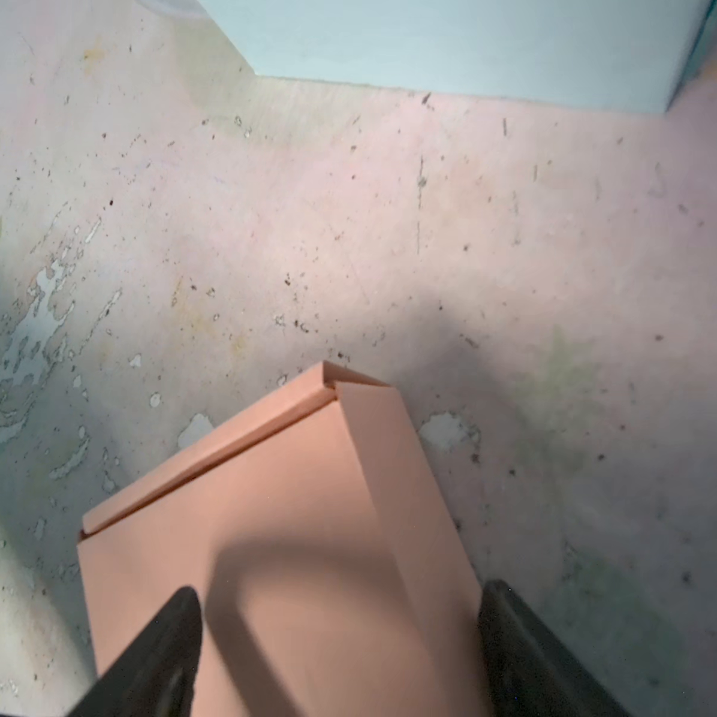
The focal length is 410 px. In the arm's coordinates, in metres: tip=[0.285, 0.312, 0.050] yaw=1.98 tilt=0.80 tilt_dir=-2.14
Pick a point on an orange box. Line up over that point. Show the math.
Orange box: pixel (294, 515)
Where the gripper would land: (329, 606)
Error right in the picture ~ -0.002 m
Error up in the picture ~ 0.020 m
Picture right, in the arm's axes = (cos(yaw), sin(yaw)) = (cos(1.98), sin(1.98)) = (-0.398, 0.917)
Picture up, in the arm's axes = (-sin(yaw), cos(yaw)) = (-0.917, -0.398)
Move = error right * picture right + error up * picture up = -0.002 * (-0.398, 0.917) + 0.020 * (-0.917, -0.398) = (-0.018, -0.010) m
Goal = tip + move = (0.285, 0.312) + (-0.018, -0.010) = (0.267, 0.302) m
Length of the move = sqrt((-0.018)**2 + (-0.010)**2) = 0.021 m
Lined up already (within 0.02 m)? 0.021 >= 0.02, so no
